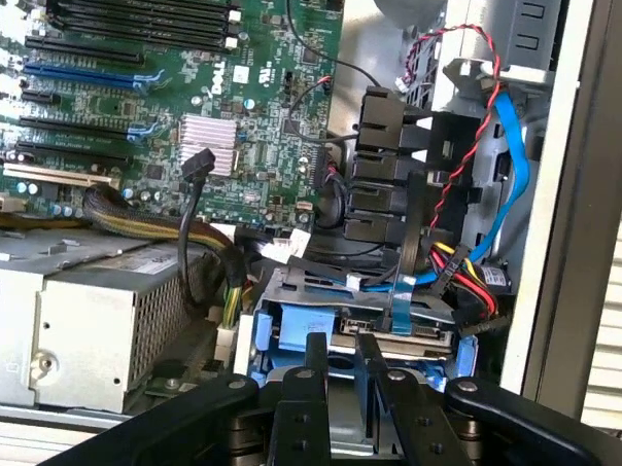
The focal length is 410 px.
camera range to the blue-framed disk seen at (296, 327) (inches) = 8.2
the point at (58, 383)-the point at (237, 281) closer to camera = point at (58, 383)
farther-by the point at (371, 178) vs the point at (403, 274) (inches) = 3.6
the blue-framed disk seen at (296, 327) to the point at (438, 95) dist (inches) = 6.6
